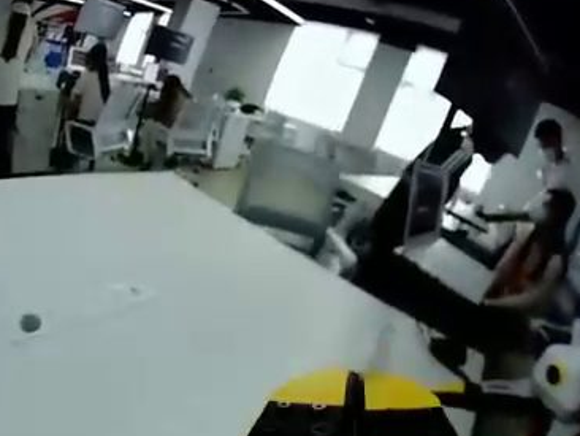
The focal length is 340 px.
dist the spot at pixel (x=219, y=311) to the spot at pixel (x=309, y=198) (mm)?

1055 millimeters

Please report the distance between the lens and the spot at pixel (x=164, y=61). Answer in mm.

3006 millimeters

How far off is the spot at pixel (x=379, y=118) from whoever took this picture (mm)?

4404 millimeters

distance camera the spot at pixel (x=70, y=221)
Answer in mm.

657 millimeters

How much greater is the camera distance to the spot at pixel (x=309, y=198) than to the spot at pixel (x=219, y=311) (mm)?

998 millimeters

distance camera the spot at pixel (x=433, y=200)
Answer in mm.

936 millimeters

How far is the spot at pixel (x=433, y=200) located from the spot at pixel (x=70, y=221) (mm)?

984 millimeters

